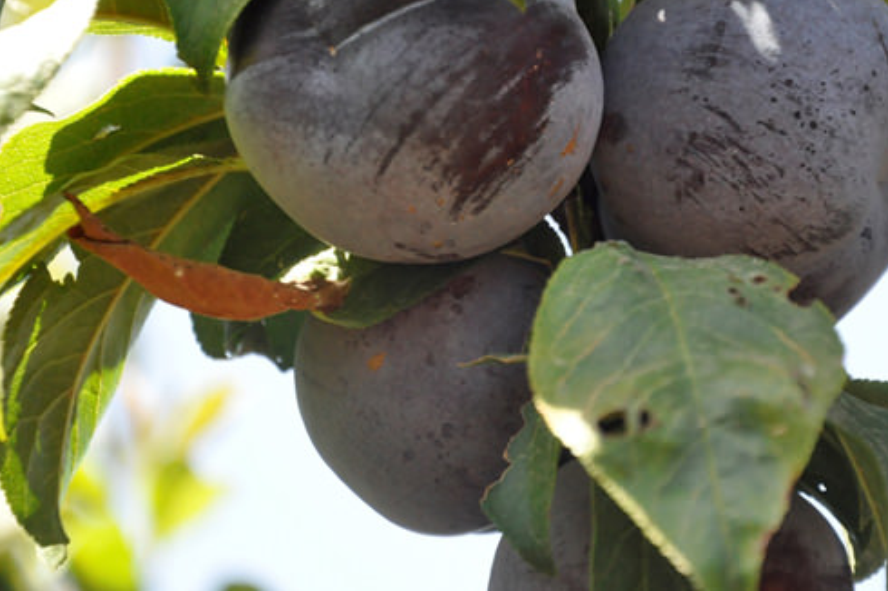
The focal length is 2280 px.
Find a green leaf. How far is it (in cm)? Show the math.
Position in the image: (87, 347)
Opposite edges: (8, 499), (182, 184)
Span in the image = sqrt((182 - 8)^2 + (499 - 184)^2) = 360 px
Physical span ≈ 6.0 cm
Distance = focal length * physical span / span in the image = 2280 * 6.0 / 360 = 38.0 cm
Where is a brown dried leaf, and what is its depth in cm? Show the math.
Position in the image: (200, 278)
Opposite edges: (69, 238), (334, 307)
Span in the image = sqrt((334 - 69)^2 + (307 - 238)^2) = 274 px
Physical span ≈ 4.1 cm
Distance = focal length * physical span / span in the image = 2280 * 4.1 / 274 = 34.1 cm
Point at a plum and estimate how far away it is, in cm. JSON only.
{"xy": [410, 84], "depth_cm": 33.5}
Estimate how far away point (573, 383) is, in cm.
30.2
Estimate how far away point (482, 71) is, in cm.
33.9
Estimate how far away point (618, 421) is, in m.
0.291
